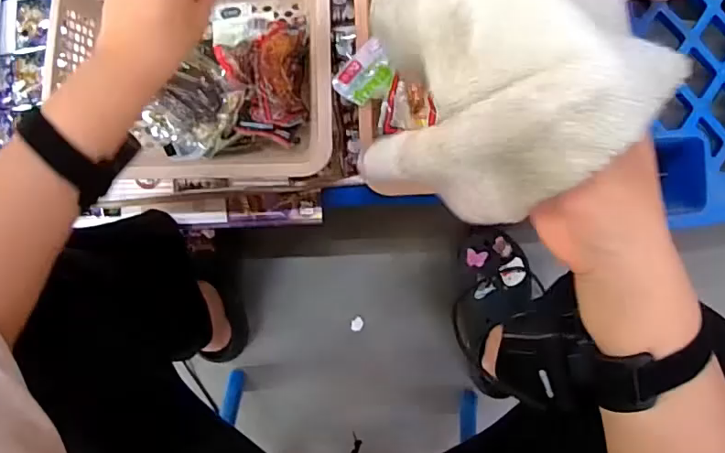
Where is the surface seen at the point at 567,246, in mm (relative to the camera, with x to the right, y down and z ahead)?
(94, 11, 248)

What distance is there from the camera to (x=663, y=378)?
0.25m

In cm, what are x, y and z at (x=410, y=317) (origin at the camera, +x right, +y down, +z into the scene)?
(6.8, 13.2, 81.1)

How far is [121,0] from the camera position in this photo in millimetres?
313

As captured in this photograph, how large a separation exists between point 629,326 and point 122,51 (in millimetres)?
318

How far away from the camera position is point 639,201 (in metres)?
0.21

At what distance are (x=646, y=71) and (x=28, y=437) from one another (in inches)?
12.73

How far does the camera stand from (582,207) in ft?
0.71

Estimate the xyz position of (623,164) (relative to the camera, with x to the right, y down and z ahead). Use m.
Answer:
(0.102, -0.022, 0.202)

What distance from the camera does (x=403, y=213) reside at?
0.81 metres

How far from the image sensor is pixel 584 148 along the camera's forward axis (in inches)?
7.47

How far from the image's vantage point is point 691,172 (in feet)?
2.15

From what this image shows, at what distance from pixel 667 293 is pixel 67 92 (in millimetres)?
350

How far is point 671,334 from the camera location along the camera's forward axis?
9.39 inches

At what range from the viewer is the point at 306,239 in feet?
2.78
